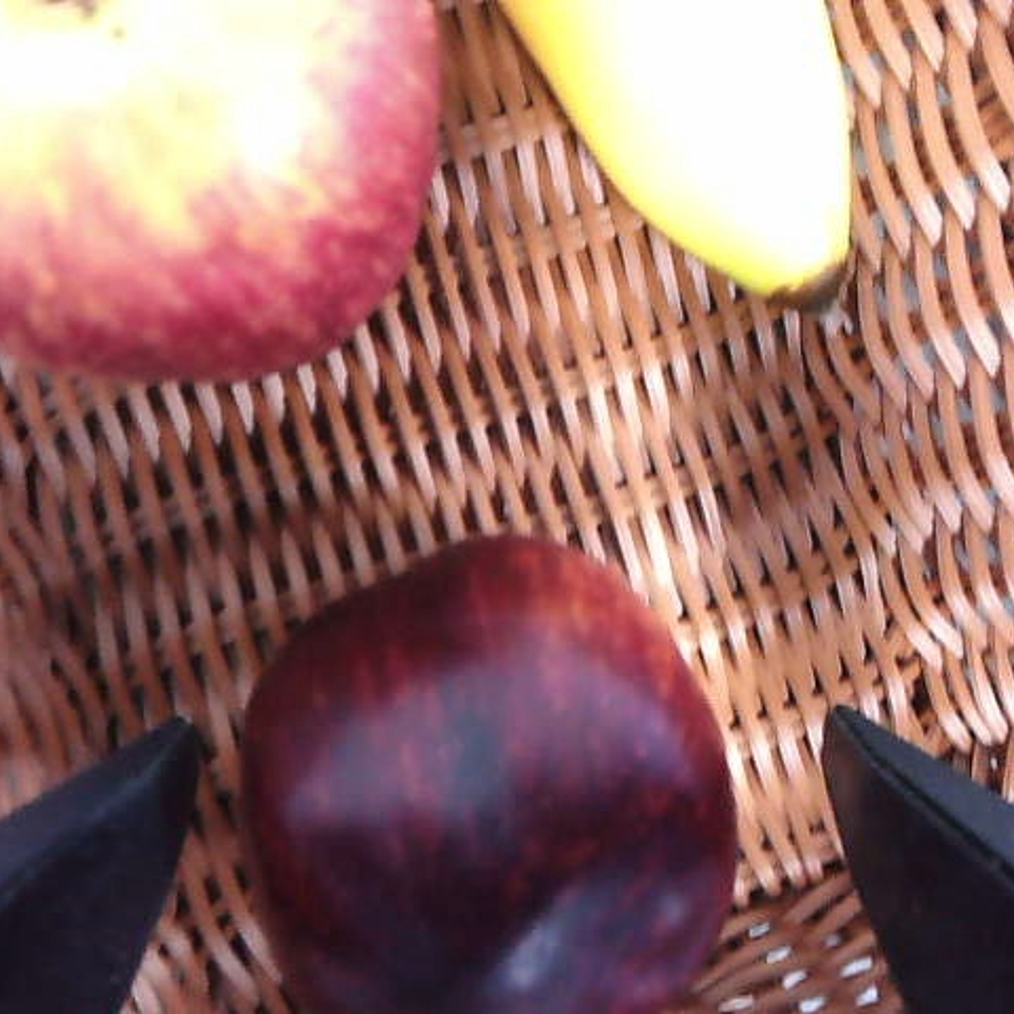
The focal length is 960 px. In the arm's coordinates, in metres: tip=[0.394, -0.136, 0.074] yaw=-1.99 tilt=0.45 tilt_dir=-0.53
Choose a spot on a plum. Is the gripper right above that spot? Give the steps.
Plum: at (489, 780)
Spot straight below the gripper: (522, 738)
Offset right in the image ≈ -0.005 m
Offset up in the image ≈ 0.000 m
Image right, in the arm's axes = (cos(yaw), sin(yaw)) = (cos(-1.99), sin(-1.99)) = (-0.407, -0.913)
Image up, in the arm's axes = (-sin(yaw), cos(yaw)) = (0.913, -0.407)
Move = offset right × image right + offset up × image up = -0.005 × (-0.407, -0.913) + 0.000 × (0.913, -0.407) = (0.002, 0.005) m
Target = tip + move = (0.394, -0.136) + (0.002, 0.005) = (0.396, -0.131) m
Distance to move = √(0.002² + 0.005²) = 0.005 m
Lined up (within 0.02 m)? 0.005 < 0.02, so yes
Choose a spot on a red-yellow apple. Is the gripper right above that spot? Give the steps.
Red-yellow apple: at (121, 178)
Spot straight below the gripper: (522, 738)
Offset right in the image ≈ -0.040 m
Offset up in the image ≈ 0.059 m
Image right, in the arm's axes = (cos(yaw), sin(yaw)) = (cos(-1.99), sin(-1.99)) = (-0.407, -0.913)
Image up, in the arm's axes = (-sin(yaw), cos(yaw)) = (0.913, -0.407)
Move = offset right × image right + offset up × image up = -0.040 × (-0.407, -0.913) + 0.059 × (0.913, -0.407) = (0.070, 0.013) m
Target = tip + move = (0.394, -0.136) + (0.070, 0.013) = (0.464, -0.123) m
Distance to move = √(0.070² + 0.013²) = 0.071 m
Lined up (within 0.02 m)? 0.071 ≥ 0.02, so no
